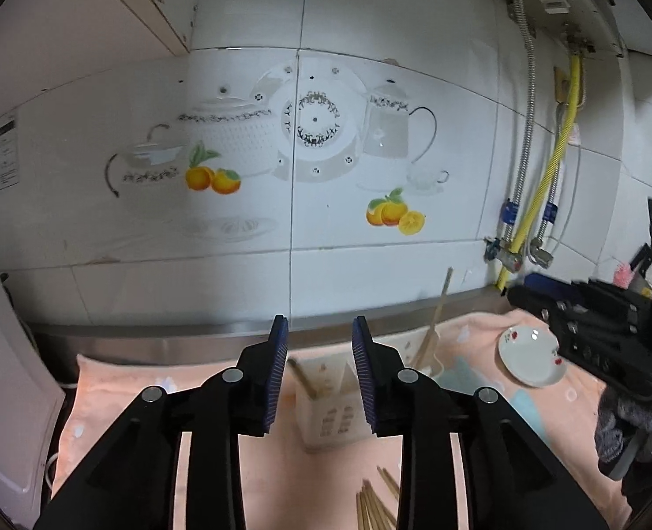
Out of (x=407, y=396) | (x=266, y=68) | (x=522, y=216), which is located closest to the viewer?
(x=407, y=396)

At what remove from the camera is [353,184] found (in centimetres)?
32.8

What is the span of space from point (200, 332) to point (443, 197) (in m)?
0.406

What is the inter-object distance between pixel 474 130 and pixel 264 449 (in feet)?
1.817

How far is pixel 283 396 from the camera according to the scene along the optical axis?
38.6 centimetres

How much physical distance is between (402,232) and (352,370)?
20.4 centimetres

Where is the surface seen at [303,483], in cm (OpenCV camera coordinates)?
(-2.6, 27.7, 26.1)

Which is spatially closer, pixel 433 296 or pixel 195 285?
pixel 195 285

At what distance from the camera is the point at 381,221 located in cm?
36.5

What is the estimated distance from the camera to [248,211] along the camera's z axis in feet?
1.005

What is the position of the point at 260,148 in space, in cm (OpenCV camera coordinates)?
(-7.2, -12.8, 27.6)

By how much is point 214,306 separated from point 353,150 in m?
0.275

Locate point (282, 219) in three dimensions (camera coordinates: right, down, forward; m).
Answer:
(-0.053, -0.056, 0.324)

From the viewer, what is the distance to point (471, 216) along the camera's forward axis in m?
0.410

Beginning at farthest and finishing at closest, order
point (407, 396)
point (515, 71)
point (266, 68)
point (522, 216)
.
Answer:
point (522, 216) → point (515, 71) → point (266, 68) → point (407, 396)

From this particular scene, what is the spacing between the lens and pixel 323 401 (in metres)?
0.245

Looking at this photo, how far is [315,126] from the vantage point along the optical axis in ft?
0.922

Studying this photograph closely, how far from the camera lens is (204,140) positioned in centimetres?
25.3

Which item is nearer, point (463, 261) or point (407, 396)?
point (407, 396)

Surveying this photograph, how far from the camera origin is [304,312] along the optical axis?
1.307 feet

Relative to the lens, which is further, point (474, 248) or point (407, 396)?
point (474, 248)

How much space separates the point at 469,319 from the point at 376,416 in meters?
0.498

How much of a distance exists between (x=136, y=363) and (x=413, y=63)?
58.4 cm
